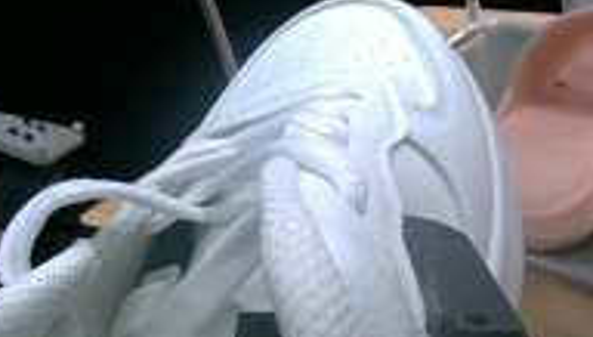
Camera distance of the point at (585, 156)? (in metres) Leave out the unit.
0.358
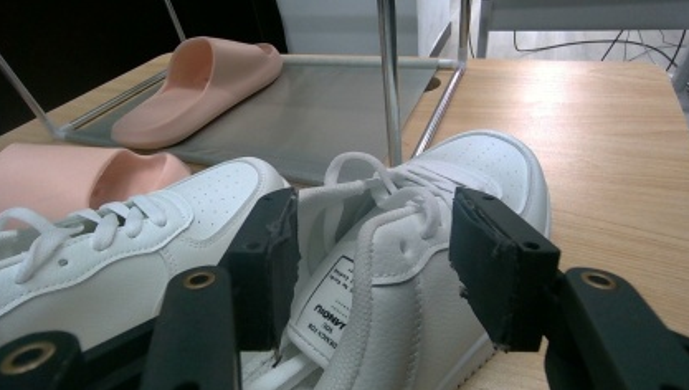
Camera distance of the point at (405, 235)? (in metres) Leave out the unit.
0.130
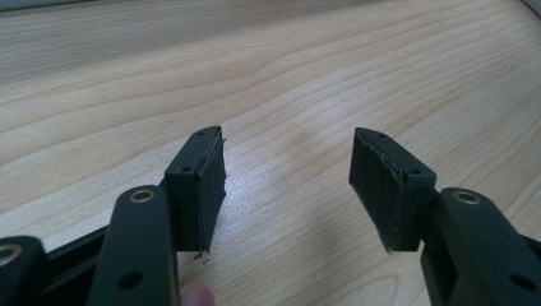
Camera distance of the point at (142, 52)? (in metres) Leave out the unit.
0.142
